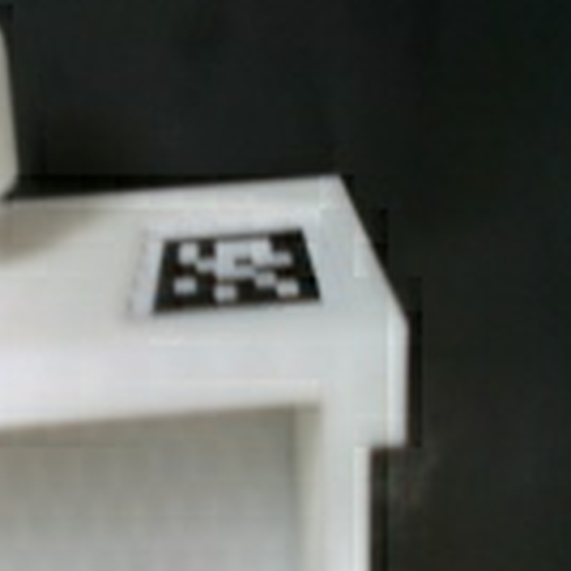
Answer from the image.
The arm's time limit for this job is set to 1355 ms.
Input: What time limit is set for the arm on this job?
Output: 1355 ms
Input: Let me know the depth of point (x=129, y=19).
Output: 10.6cm
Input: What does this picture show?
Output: A blurry view of the corner of a white table or shelf with a square black-and-white marker on top, against a dark background.
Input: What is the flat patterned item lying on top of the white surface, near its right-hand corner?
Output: A black-and-white fiducial marker
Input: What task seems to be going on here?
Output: No clear task is visible, though the camera may be viewing the marker to locate the white furniture.
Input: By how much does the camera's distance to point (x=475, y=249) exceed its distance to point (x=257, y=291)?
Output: 3.9cm
